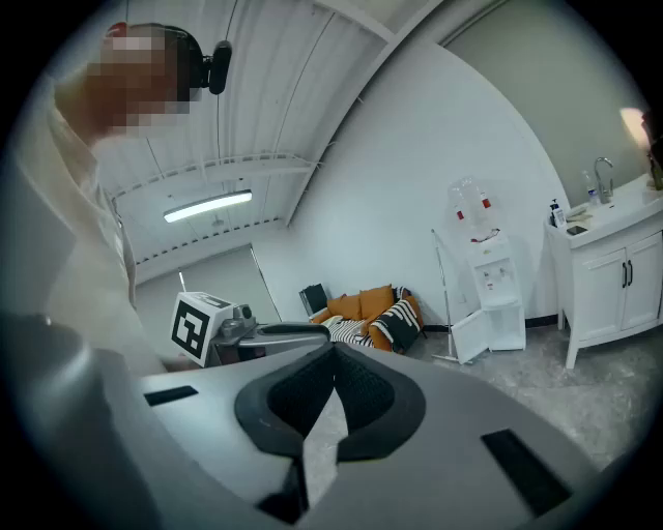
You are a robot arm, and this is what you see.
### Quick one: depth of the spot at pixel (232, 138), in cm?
127.6 cm

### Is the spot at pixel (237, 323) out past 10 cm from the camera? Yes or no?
Yes

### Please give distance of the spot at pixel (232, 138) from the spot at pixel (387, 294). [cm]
248.3 cm

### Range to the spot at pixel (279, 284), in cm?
335.2 cm

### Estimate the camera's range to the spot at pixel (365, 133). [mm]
1430 mm

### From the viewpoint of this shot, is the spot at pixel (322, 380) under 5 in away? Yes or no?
Yes

